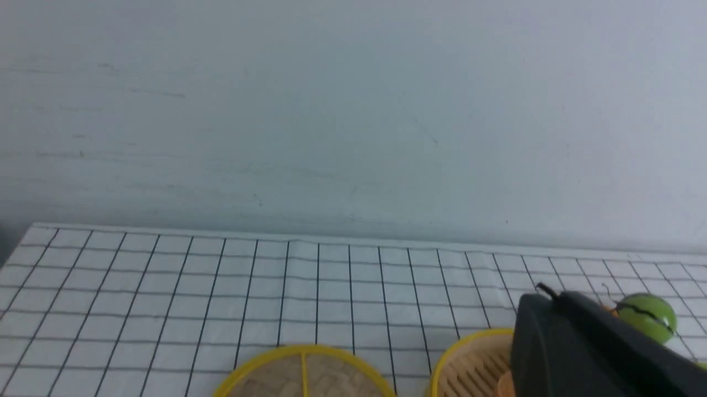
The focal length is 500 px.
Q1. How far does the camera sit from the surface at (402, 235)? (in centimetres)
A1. 74.2 cm.

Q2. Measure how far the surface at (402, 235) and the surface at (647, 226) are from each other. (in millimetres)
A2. 376 mm.

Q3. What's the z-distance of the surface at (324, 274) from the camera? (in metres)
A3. 0.636 m.

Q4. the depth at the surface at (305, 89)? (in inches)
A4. 23.5 in.

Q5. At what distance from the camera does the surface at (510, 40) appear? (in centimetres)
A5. 57.8 cm.

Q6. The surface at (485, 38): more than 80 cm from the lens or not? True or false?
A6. False.

